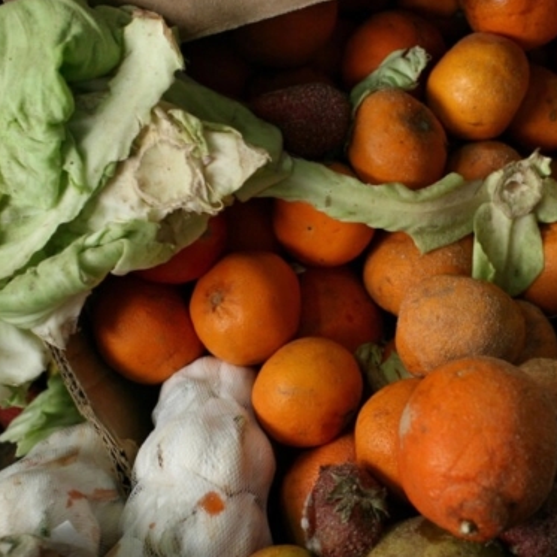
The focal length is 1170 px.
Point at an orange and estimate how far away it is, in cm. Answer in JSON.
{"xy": [478, 447], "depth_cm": 47.1}
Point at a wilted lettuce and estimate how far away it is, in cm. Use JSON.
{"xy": [38, 191], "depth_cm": 56.7}
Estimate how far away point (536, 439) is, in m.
0.482
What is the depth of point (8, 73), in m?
0.564
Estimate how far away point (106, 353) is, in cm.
64.1
